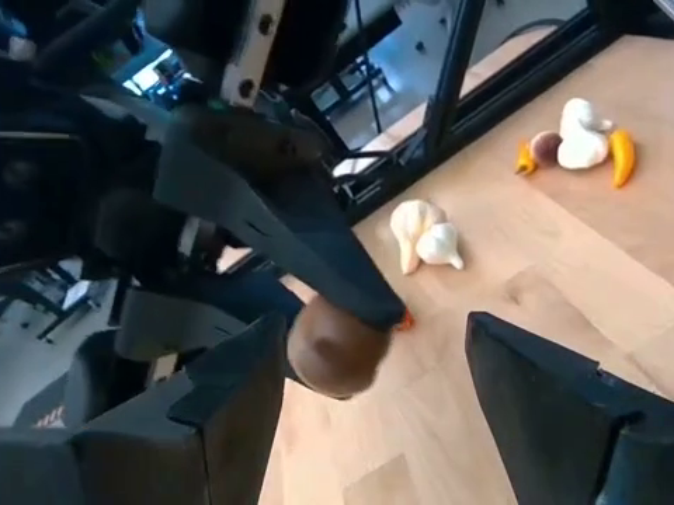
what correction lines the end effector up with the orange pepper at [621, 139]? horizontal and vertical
7.9 inches right and 0.9 inches up
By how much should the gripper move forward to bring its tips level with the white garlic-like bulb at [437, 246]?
10.0 inches
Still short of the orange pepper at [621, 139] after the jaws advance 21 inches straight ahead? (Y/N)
N
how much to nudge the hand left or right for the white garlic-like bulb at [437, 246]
2.6 inches right
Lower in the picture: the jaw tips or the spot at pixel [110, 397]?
the spot at pixel [110, 397]
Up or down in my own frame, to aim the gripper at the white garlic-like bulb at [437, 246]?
down
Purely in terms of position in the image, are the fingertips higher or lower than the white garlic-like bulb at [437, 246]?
lower
